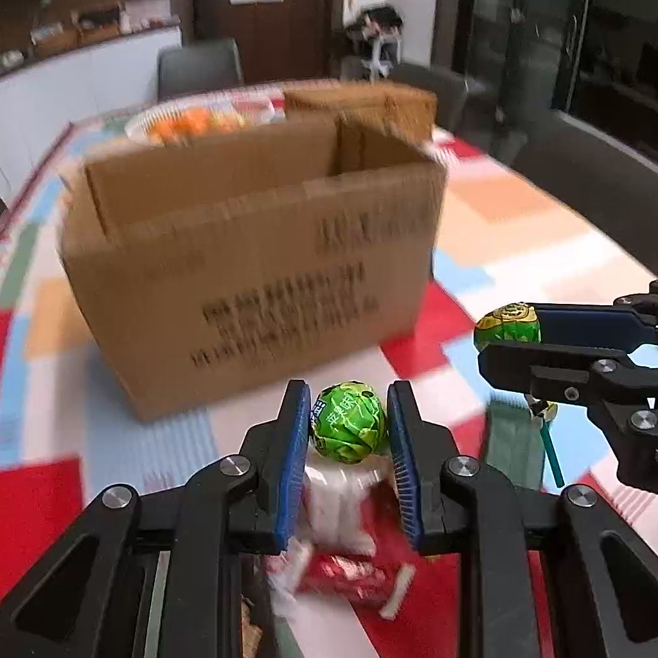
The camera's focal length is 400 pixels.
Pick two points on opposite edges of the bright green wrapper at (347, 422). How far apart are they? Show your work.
True span ≈ 2.5 cm
Edge pixels: (343, 381), (353, 464)
Span in the image = sqrt((353 - 343)^2 + (464 - 381)^2) = 84 px
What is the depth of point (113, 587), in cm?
4.1
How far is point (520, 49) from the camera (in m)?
1.368
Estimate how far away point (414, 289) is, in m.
0.288
